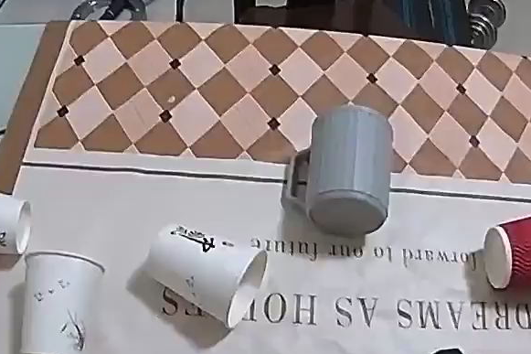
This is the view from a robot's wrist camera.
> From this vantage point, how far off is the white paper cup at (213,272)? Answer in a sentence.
The white paper cup at (213,272) has a depth from the camera of 45.5 cm.
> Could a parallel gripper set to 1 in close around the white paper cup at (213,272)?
No
